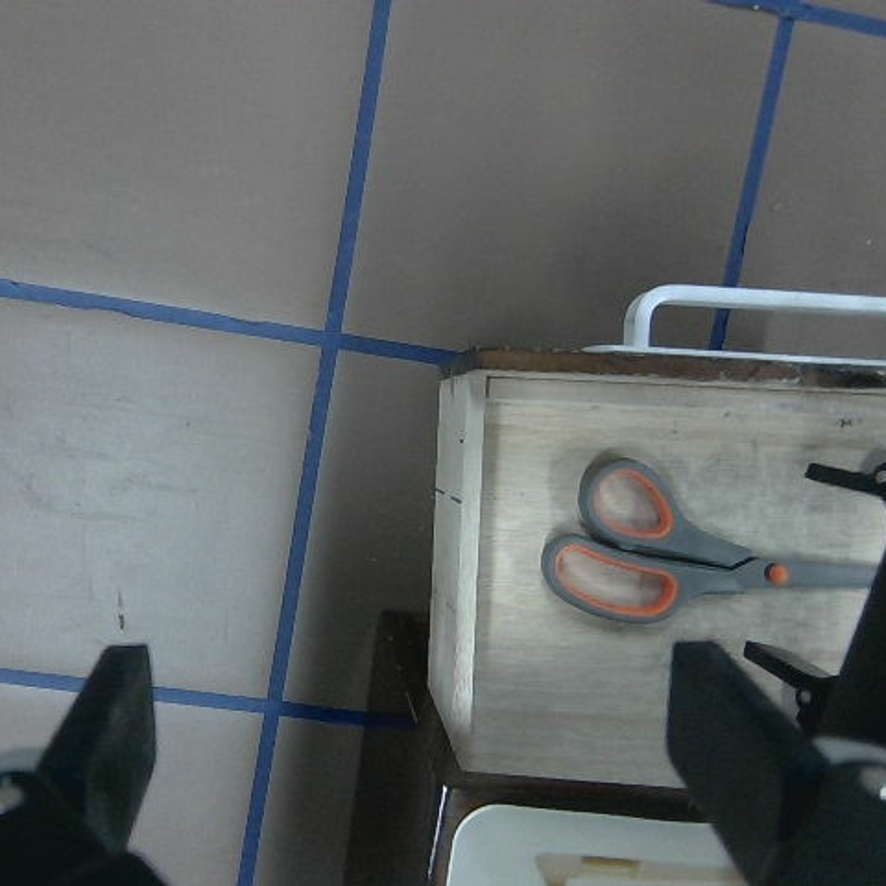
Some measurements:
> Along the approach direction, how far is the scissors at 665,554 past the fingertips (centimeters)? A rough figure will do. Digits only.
26
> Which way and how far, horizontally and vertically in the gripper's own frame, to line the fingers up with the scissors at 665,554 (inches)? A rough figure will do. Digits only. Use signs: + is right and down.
[5, 3]
